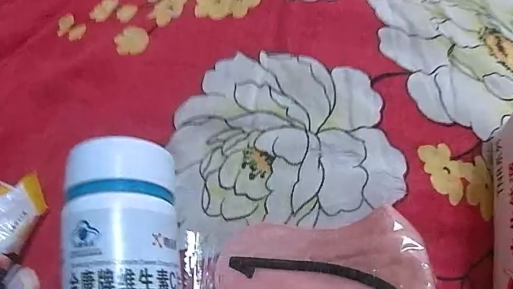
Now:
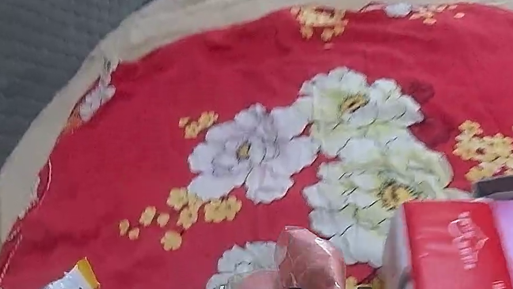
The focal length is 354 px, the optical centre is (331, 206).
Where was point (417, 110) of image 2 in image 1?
out of view
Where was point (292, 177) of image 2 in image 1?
out of view
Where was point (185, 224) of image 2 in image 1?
[160, 19]
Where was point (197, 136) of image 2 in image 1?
out of view
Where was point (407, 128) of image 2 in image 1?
out of view
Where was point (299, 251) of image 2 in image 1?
moved
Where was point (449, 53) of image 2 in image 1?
out of view
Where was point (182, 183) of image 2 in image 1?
out of view
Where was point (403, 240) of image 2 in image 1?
out of view
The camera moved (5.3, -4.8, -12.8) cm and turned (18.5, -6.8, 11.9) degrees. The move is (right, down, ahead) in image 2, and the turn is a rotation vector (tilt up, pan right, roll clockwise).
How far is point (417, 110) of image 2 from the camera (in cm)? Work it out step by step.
In image 1: out of view, so can't triangulate
Depth by eye ~ 39.9 cm
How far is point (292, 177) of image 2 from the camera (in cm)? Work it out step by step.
In image 1: out of view, so can't triangulate
Depth by eye ~ 36.0 cm
